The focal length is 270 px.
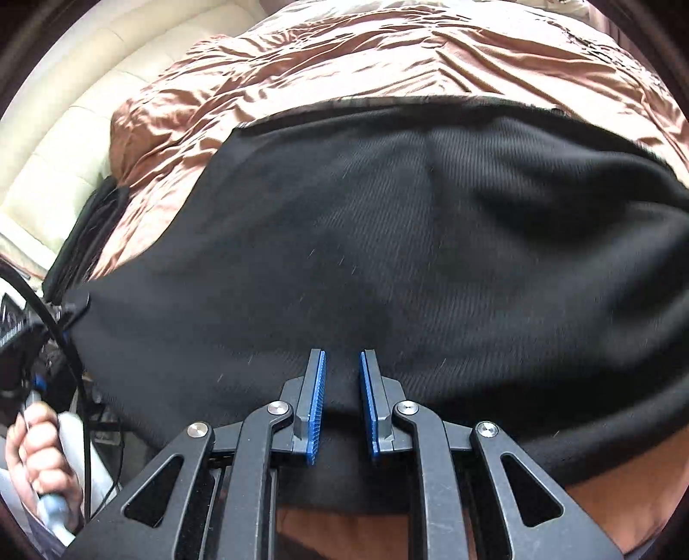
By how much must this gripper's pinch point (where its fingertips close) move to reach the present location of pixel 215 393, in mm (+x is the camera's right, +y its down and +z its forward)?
(-75, 21, 10)

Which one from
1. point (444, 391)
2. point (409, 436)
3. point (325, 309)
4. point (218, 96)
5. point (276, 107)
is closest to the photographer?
point (409, 436)

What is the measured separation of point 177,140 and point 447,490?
67.2cm

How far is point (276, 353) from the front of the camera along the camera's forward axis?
142mm

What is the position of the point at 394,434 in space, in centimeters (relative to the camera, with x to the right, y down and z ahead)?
(1.6, 4.3, 7.6)

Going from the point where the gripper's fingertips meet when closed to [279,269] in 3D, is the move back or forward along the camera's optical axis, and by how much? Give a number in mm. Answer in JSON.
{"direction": "forward", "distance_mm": 40}

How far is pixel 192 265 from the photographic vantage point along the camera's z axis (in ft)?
0.651

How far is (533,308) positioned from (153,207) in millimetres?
501

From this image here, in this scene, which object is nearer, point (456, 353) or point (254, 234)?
point (456, 353)

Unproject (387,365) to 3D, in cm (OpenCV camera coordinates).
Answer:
(2.1, 3.2, 12.2)

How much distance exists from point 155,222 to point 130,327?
0.213 meters

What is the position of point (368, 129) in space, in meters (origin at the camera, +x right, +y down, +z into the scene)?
(0.021, -0.132, 0.188)

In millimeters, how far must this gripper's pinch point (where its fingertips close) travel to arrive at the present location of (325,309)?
36

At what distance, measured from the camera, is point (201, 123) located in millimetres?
431

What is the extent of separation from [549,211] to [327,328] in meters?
0.144

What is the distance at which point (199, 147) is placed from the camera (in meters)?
0.355

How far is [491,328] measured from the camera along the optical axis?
0.108m

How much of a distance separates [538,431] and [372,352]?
0.291 ft

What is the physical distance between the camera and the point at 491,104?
152 millimetres

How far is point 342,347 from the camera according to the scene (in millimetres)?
133

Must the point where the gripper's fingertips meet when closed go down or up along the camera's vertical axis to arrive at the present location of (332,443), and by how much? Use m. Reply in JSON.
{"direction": "down", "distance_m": 0.029}

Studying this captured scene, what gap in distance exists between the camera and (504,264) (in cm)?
12.1

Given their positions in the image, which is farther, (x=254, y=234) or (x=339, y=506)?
(x=254, y=234)

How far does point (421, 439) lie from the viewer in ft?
0.222

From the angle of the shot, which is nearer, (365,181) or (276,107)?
(365,181)

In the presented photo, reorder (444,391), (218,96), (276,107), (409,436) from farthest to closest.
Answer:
(218,96)
(276,107)
(444,391)
(409,436)

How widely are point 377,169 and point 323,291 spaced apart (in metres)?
0.094
